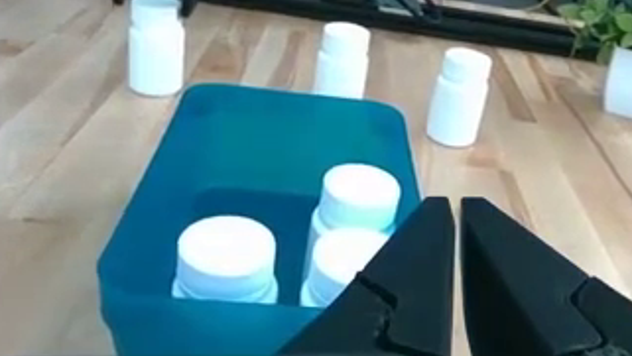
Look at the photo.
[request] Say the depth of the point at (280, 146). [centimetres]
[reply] Approx. 39.0 cm
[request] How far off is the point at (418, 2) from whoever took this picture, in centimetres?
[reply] Approx. 71.6 cm
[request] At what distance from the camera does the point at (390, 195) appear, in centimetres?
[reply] Approx. 23.3 cm
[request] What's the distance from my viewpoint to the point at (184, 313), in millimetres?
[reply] Approx. 224 mm
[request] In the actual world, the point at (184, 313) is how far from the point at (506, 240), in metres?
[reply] Approx. 0.160 m
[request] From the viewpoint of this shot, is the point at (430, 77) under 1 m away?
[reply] Yes
